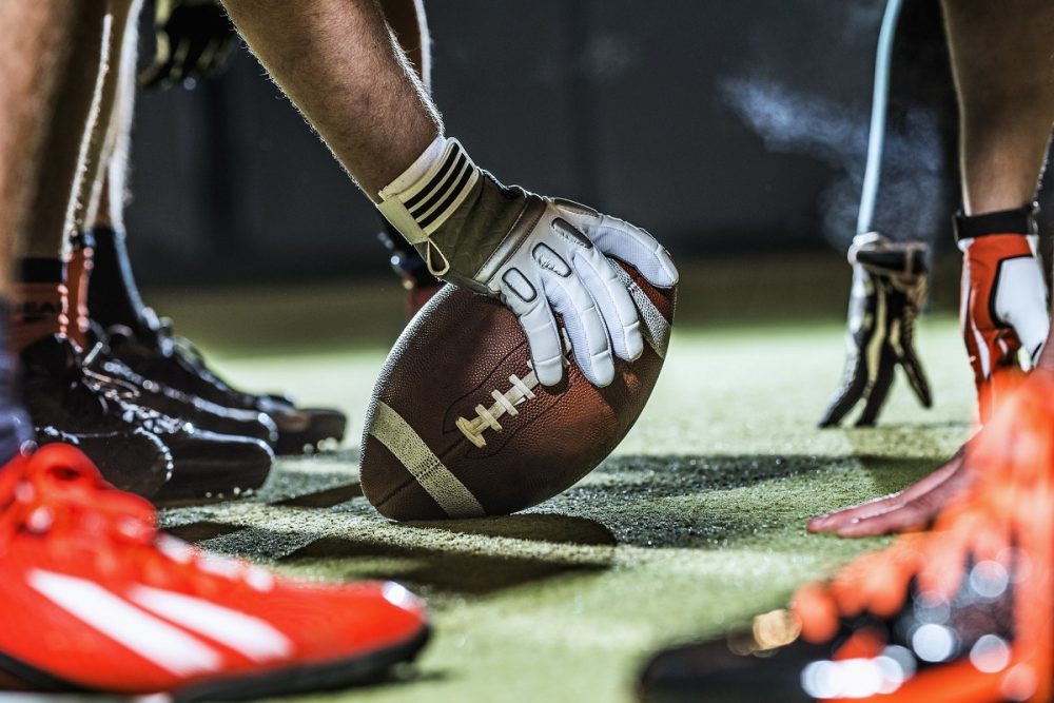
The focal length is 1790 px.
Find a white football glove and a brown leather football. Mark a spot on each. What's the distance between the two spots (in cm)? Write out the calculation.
White football glove: at (530, 257), depth ≈ 113.6 cm
Brown leather football: at (493, 412), depth ≈ 115.6 cm
Difference across the image ≈ 10.2 cm
Depth difference = 115.6 - 113.6 = 2.0 cm
Total distance = sqrt(difference across the image^2 + depth difference^2) = sqrt(10.2^2 + 2.0^2) = 10.4 cm
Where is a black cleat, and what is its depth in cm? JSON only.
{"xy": [123, 420], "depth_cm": 133.1}
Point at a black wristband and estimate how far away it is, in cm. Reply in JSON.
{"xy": [997, 222], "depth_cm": 132.5}
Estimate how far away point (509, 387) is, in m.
1.153
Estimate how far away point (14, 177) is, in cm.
95.1
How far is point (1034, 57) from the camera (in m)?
1.336
